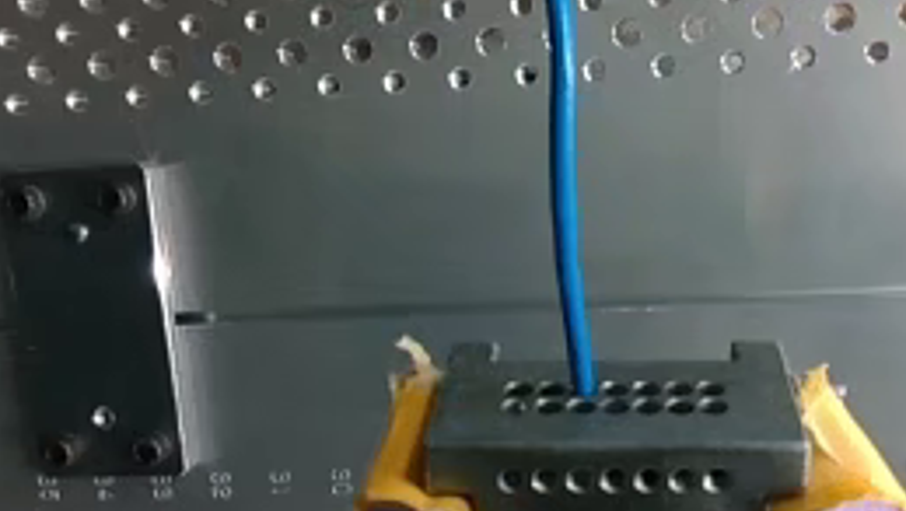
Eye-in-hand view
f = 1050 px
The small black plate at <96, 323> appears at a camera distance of 33.2 centimetres.
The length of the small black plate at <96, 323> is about 9.7 centimetres.
